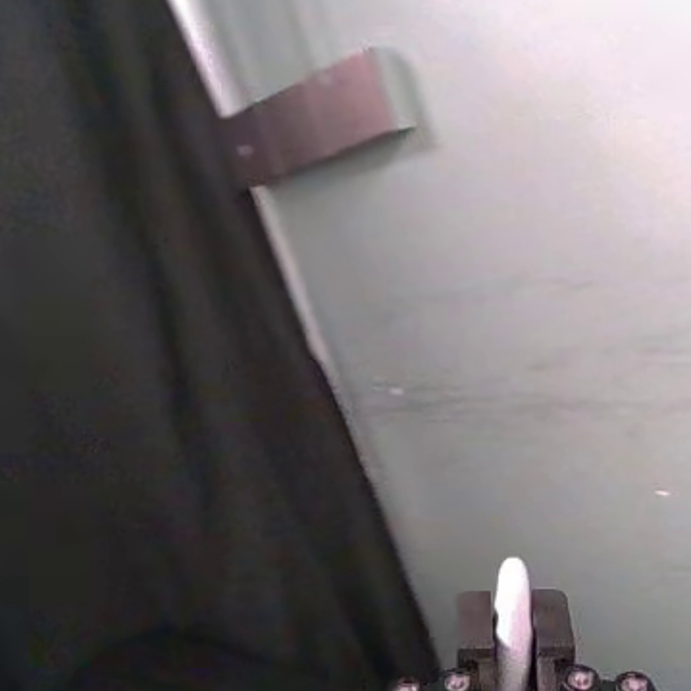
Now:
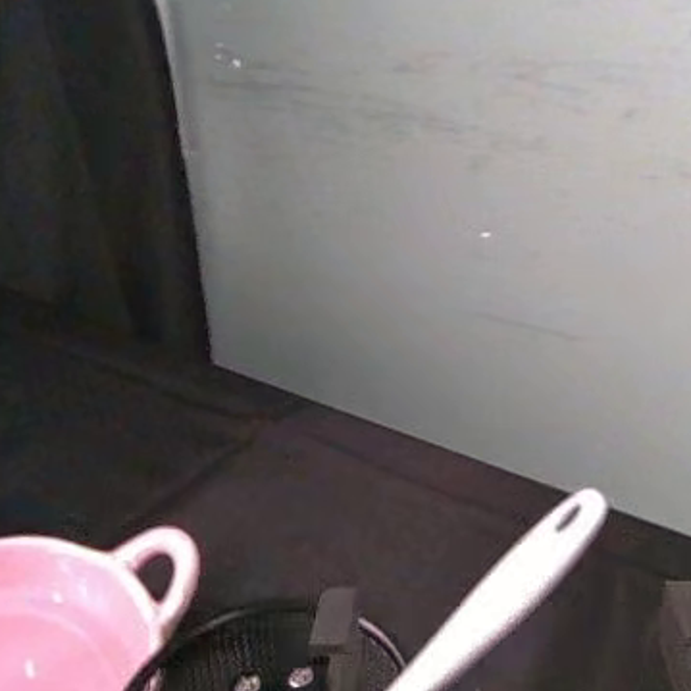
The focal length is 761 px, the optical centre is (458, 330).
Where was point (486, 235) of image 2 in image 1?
[661, 493]
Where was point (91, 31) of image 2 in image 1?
[274, 401]
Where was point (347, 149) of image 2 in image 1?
[511, 443]
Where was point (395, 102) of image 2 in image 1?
[543, 396]
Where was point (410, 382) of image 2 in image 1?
[632, 644]
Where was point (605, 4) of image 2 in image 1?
out of view
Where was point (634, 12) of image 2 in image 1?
out of view
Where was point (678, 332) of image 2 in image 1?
out of view
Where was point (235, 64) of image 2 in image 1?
[396, 392]
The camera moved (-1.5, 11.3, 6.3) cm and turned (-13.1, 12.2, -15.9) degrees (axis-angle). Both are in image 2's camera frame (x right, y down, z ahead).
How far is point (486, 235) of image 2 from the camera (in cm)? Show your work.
Same point in image 1: (661, 493)
Lens distortion: small
Corrected for the turn = (661, 493) rotated by (13.1, -12.2, 15.9) degrees = (467, 341)
Parallax in y = 341 - 235 = 106 px
Pixels from centre = 341 - 330 = 11 px
Depth = (focal length · move down - pixels from centre · move ahead) / parallax = (761 · 11.3 - 11 · 6.3) / 106 = (8599.3 - 69.3) / 106 = 8530 / 106 = 80.5 cm
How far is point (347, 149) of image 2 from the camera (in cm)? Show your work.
Same point in image 1: (511, 443)
Lens distortion: small
Corrected for the turn = (511, 443) rotated by (13.1, -12.2, 15.9) degrees = (341, 257)
Parallax in y = 257 - 149 = 108 px
Pixels from centre = 257 - 330 = -73 px
Depth = (focal length · move down - pixels from centre · move ahead) / parallax = (761 · 11.3 - (-73) · 6.3) / 108 = (8599.3 - (-459.9)) / 108 = 9059.2 / 108 = 83.9 cm
